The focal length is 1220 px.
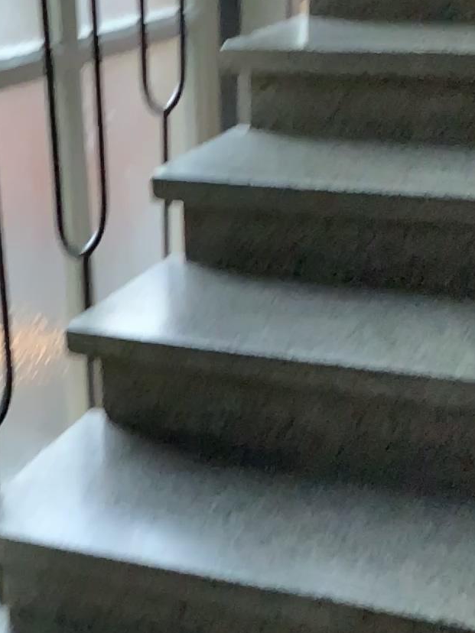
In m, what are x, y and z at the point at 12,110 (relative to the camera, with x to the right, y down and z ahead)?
(-0.45, -0.41, 2.41)

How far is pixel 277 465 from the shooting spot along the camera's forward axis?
1.71 meters

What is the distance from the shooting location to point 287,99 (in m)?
2.22

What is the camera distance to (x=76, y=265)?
2563 mm

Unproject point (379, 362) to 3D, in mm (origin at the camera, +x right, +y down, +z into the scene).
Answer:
(193, 63, 1665)

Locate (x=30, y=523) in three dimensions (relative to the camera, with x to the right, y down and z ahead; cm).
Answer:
(-27, 27, 155)

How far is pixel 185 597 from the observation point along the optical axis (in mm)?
1468

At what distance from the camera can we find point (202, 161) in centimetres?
215

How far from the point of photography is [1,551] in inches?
60.1

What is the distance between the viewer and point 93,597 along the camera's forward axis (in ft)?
4.97

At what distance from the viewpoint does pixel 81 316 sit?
73.2 inches

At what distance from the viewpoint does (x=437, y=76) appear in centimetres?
213
